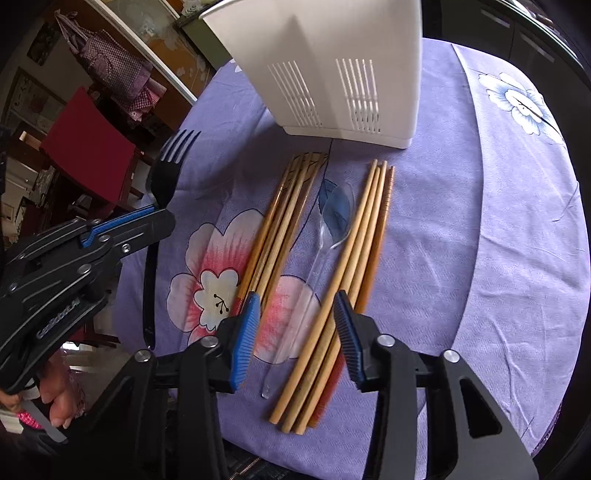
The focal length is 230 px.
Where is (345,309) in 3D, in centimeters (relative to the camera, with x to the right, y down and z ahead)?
(2.4, 3.0, 10.0)

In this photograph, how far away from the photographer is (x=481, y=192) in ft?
0.524

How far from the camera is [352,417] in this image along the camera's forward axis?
0.496 ft

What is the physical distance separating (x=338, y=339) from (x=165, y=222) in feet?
0.526

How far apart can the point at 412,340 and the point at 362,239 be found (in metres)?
0.097

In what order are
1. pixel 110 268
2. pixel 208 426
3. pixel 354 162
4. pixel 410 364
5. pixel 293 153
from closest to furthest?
pixel 208 426, pixel 410 364, pixel 110 268, pixel 354 162, pixel 293 153

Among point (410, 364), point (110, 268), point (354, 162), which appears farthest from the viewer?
point (354, 162)

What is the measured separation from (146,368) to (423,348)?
18.6 centimetres

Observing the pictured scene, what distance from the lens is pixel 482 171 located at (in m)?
0.162

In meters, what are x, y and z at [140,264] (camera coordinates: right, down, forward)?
(-0.230, 0.032, 0.284)

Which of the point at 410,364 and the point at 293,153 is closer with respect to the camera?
the point at 410,364

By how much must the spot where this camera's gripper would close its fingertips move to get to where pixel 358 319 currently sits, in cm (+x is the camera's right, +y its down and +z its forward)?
(2.7, -0.3, -3.6)

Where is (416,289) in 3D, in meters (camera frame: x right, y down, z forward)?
(0.100, 0.037, 0.165)

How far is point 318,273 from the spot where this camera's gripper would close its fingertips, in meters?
0.071

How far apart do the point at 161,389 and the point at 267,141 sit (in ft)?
0.871

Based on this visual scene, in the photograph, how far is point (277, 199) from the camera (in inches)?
8.95

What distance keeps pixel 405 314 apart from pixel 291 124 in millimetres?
200

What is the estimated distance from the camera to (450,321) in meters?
0.147

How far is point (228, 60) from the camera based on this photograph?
127.7cm

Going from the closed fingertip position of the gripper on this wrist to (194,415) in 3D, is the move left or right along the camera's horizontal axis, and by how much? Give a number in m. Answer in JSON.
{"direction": "left", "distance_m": 0.028}

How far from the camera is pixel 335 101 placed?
0.484ft

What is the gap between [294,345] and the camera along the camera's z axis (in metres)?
0.186

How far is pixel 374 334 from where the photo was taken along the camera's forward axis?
8.4 cm

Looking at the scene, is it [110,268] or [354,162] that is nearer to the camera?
[110,268]

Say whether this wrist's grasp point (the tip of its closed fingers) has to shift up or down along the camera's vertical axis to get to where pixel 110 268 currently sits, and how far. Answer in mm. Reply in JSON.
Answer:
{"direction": "up", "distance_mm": 23}

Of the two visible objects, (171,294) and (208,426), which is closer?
(208,426)

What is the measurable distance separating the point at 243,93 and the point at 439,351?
429 mm
